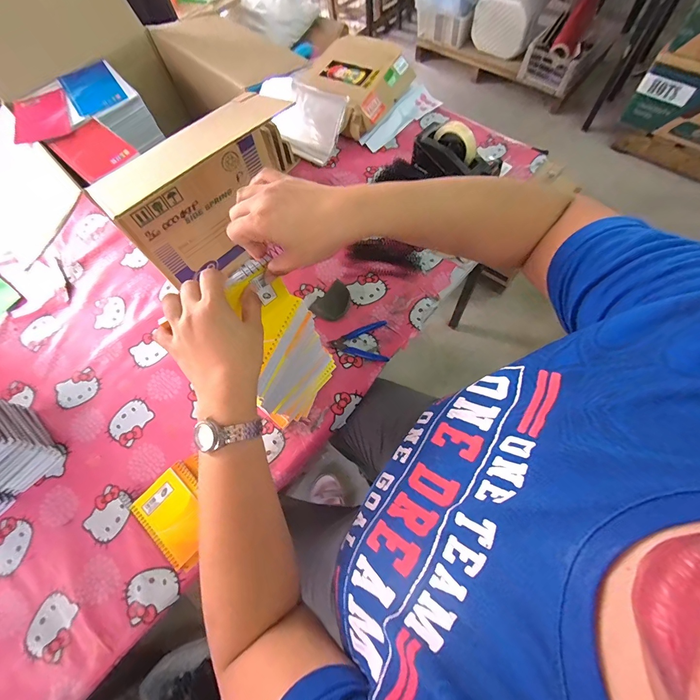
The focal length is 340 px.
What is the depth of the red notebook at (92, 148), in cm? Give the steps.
Edge pixels: (46, 143), (138, 154)
Physical size parallel to the image plane ≈ 13.8 cm
Size in pixels = sqrt((138 - 46)^2 + (154 - 143)^2) = 93 px
Distance = focal length * physical size / size in pixels = 340 * 13.8 / 93 = 50.5 cm
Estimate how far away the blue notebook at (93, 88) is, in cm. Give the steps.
Edge pixels: (69, 100), (115, 77)
Physical size parallel to the image plane ≈ 8.5 cm
Size in pixels = sqrt((115 - 69)^2 + (100 - 77)^2) = 51 px
Distance = focal length * physical size / size in pixels = 340 * 8.5 / 51 = 56.7 cm
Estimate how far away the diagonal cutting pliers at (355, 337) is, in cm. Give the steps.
Edge pixels: (329, 343), (389, 359)
Physical size parallel to the image plane ≈ 12.4 cm
Size in pixels = sqrt((389 - 329)^2 + (359 - 343)^2) = 62 px
Distance = focal length * physical size / size in pixels = 340 * 12.4 / 62 = 68.0 cm
